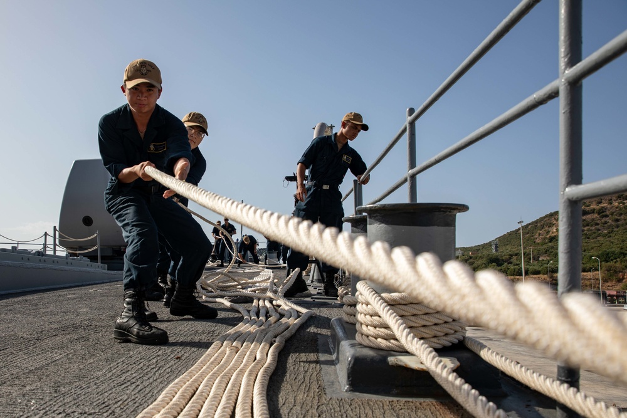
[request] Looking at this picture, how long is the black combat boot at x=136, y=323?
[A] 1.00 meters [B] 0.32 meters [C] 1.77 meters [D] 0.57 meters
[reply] B
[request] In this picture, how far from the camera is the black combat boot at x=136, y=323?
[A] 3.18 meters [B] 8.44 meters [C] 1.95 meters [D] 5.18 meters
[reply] A
